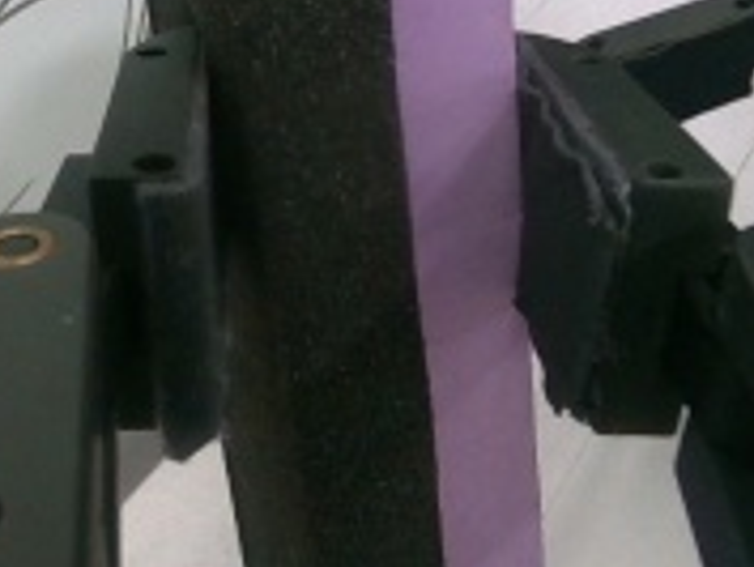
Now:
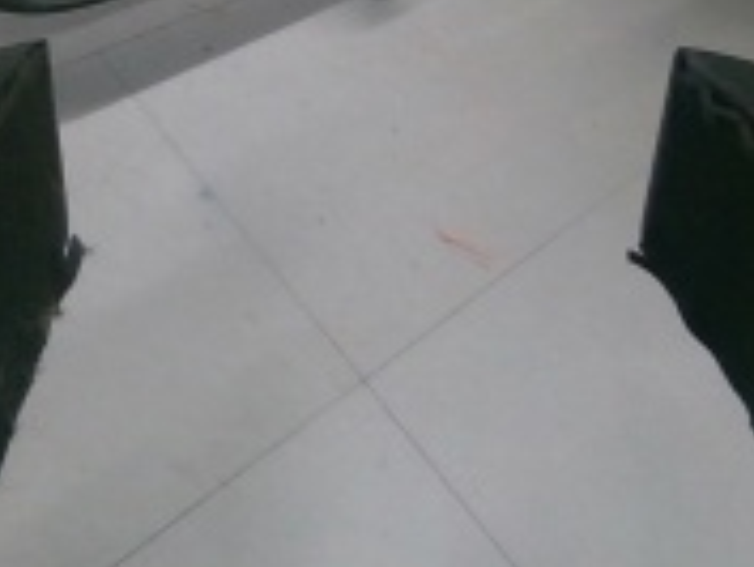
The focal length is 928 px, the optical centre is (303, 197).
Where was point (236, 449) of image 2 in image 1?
out of view
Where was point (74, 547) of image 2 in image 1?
out of view
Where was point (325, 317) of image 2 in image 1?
out of view
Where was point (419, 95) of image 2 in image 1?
out of view
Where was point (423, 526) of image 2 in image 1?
out of view
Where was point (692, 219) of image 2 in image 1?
on the gripper
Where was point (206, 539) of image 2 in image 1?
out of view
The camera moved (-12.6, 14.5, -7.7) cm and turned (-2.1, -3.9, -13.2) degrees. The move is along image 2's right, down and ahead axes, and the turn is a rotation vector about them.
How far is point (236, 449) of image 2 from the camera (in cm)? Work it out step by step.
In image 1: out of view, so can't triangulate
Depth ~ 16.4 cm
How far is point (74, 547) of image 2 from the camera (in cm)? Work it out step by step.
In image 1: out of view, so can't triangulate
Depth ~ 14.7 cm
